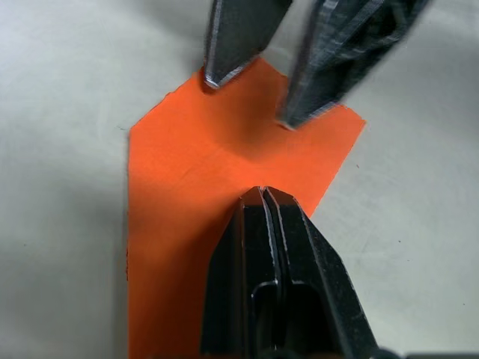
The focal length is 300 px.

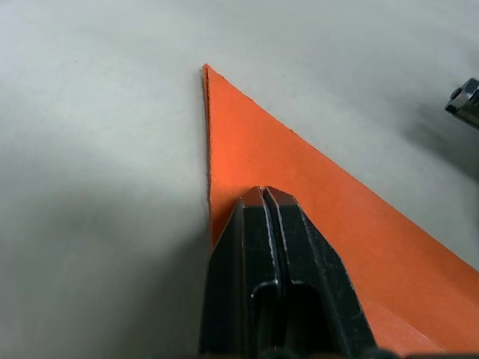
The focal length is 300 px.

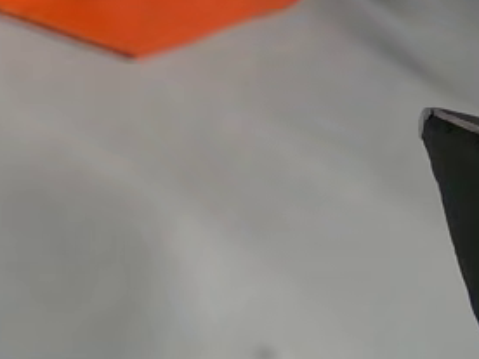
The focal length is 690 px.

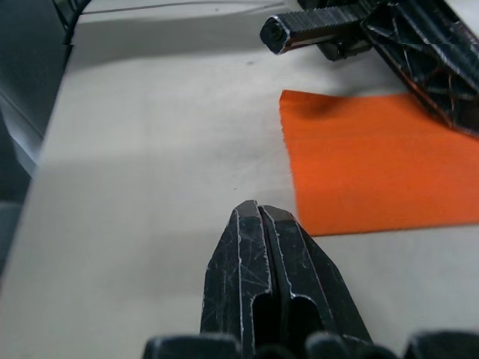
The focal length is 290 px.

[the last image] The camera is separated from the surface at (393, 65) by 0.126 m.
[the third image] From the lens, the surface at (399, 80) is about 0.220 m away.
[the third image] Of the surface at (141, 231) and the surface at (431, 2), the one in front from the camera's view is the surface at (141, 231).
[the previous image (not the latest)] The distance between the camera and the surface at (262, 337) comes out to 0.165 m.
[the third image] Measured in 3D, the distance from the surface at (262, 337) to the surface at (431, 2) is 0.141 m.
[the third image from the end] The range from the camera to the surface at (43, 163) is 0.089 m.
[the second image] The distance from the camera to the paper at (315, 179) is 0.107 m.
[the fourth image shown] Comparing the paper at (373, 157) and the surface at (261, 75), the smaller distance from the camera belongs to the paper at (373, 157).
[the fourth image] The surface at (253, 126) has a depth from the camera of 0.132 m.
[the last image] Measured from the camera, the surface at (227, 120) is 0.136 m away.
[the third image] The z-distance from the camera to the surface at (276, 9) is 0.212 m.
